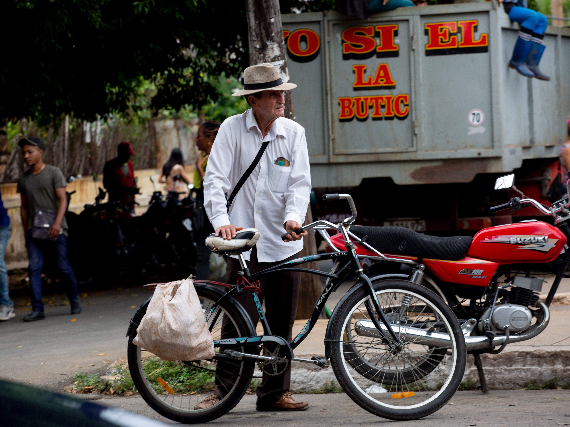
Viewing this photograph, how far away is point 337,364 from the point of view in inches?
285

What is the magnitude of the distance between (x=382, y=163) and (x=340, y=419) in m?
8.12

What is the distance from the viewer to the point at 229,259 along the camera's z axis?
7.98 metres

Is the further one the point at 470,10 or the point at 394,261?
the point at 470,10

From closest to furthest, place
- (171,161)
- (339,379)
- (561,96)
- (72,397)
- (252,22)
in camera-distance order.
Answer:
(72,397) < (339,379) < (252,22) < (561,96) < (171,161)

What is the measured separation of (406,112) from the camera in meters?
15.2

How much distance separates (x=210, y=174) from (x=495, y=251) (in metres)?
1.74

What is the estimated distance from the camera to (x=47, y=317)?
50.3 feet

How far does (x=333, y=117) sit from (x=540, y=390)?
701 cm

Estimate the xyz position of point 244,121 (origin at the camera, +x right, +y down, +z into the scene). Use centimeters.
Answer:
(-23, -52, 793)

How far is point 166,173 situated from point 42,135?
6545 millimetres

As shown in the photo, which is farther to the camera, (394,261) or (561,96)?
(561,96)

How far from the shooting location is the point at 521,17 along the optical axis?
15334mm

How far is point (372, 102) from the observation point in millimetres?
15382

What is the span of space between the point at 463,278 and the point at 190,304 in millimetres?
1838

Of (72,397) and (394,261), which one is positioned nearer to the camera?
(72,397)

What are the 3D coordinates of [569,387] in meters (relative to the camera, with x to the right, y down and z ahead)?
(1.80, 1.10, 8.90)

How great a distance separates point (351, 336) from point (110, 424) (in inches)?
162

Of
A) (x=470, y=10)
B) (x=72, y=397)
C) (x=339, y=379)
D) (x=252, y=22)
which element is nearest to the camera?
(x=72, y=397)

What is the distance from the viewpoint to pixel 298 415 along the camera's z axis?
7.87 meters

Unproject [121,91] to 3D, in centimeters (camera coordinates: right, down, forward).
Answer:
(-266, -198, 2291)

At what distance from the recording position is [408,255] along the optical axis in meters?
8.26

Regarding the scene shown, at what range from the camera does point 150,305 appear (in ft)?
23.5
